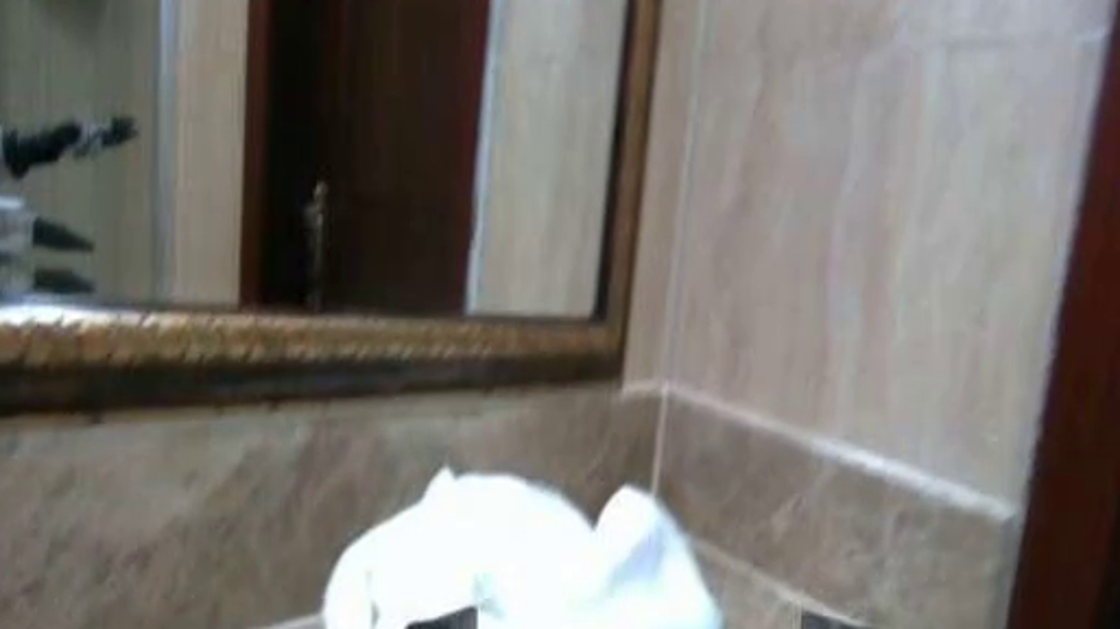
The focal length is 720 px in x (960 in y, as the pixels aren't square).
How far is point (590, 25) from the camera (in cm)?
88.0
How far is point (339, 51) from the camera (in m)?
1.360
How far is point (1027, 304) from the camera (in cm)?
57.9
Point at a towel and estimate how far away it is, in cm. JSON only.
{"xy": [533, 584], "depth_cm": 47.9}
